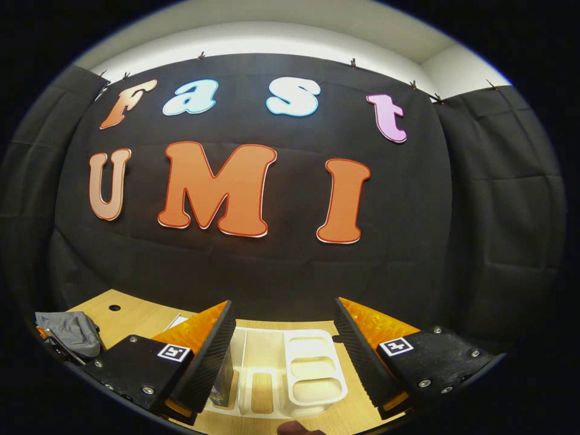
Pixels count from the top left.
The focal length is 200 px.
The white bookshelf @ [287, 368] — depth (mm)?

235 millimeters

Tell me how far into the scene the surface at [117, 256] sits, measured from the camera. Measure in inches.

20.8 inches

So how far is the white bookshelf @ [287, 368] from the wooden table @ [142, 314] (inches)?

24.4 inches

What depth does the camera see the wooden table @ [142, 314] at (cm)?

48.8 centimeters

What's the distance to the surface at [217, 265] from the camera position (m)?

0.580 meters

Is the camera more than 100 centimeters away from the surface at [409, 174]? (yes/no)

No

